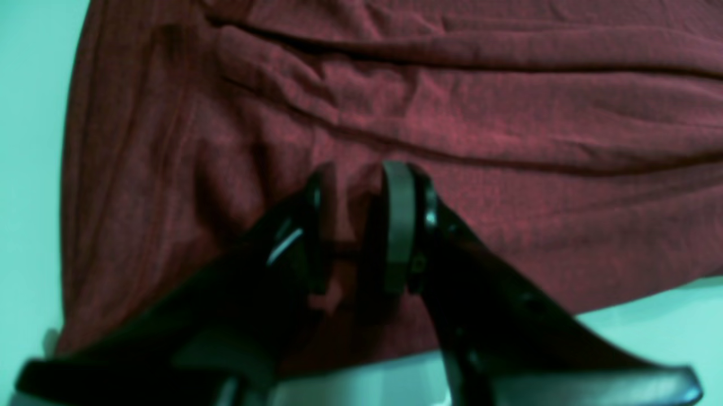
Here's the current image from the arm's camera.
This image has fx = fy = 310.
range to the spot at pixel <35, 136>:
115 millimetres
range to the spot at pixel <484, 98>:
140 millimetres
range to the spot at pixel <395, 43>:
138 millimetres
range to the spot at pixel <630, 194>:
136 millimetres
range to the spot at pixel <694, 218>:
134 millimetres
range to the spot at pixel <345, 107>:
128 millimetres
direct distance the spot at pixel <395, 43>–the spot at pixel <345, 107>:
40 millimetres
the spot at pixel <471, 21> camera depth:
150 millimetres
